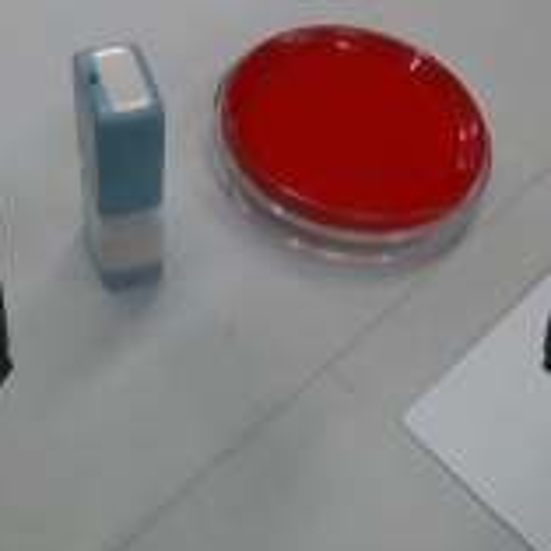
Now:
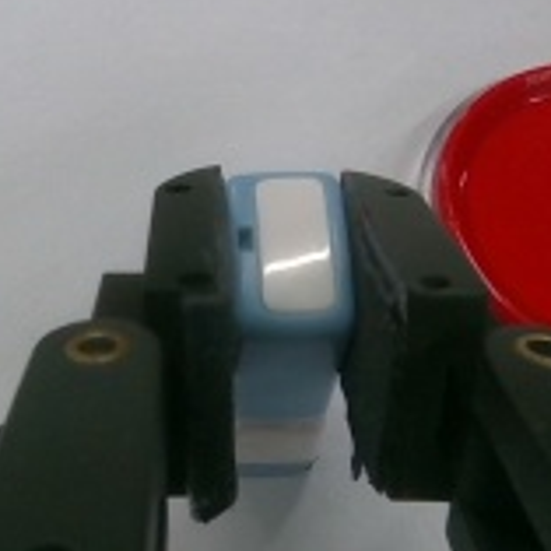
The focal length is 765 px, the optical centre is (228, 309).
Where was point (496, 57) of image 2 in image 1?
[277, 29]
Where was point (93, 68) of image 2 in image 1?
out of view
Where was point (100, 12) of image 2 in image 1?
out of view
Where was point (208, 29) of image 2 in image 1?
[64, 1]
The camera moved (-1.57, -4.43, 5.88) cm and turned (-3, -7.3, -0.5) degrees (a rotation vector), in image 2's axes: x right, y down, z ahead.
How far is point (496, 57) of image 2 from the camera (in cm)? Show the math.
Same point in image 1: (277, 29)
Lens distortion: small
Without the rotation = (277, 29) rotated by (3, 7.3, 0.5) degrees = (381, -22)
Shift in x = 381 - 496 = -115 px
Pixels from centre = 381 - 228 = 153 px
Depth = (focal length * move right - pixels from centre * move ahead) / shift = (765 * (-1.57) - 153 * 5.88) / (-115) = (-1201.05 - 899.64) / (-115) = -2100.69 / (-115) = 18.3 cm
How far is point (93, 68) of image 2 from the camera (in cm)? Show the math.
Same point in image 1: out of view, so can't triangulate
Depth: about 17.8 cm
